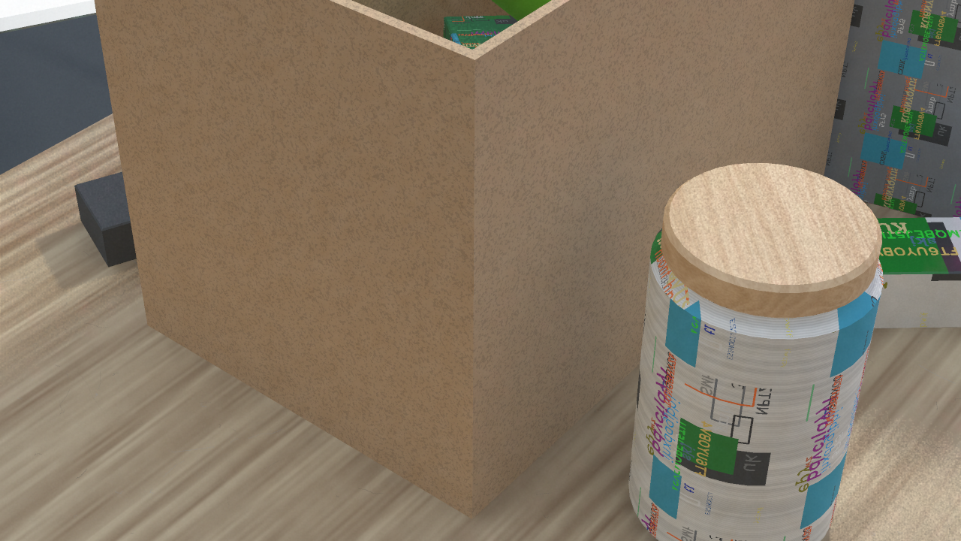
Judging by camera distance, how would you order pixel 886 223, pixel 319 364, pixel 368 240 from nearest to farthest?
pixel 368 240 < pixel 319 364 < pixel 886 223

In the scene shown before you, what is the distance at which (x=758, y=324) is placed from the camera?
54.1cm

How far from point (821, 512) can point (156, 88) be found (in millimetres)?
320

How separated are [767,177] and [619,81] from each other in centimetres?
6.8

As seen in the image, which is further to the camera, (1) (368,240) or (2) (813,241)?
(1) (368,240)

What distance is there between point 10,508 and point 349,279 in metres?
0.177

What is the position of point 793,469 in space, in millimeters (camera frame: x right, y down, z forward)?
(119, 75, 583)

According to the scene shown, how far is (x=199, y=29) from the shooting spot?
0.597 meters

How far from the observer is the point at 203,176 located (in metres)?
0.645

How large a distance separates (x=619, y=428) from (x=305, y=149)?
19.9cm

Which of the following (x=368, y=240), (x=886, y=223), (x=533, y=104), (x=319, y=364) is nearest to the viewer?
(x=533, y=104)

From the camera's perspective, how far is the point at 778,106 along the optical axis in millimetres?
732

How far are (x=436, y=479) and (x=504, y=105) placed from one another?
18.5cm

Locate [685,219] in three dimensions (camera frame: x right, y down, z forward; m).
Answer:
(0.075, -0.018, 0.562)

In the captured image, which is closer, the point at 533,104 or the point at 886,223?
the point at 533,104

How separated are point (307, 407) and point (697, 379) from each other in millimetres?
198

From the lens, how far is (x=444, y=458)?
63.5cm

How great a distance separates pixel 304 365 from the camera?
0.668m

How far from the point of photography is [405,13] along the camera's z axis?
0.799 meters

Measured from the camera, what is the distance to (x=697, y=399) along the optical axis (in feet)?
1.869

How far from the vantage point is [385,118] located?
55.2 cm

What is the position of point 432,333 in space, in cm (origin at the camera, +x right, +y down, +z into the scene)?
(-1.9, 2.5, 59.8)

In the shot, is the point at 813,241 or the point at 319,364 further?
the point at 319,364
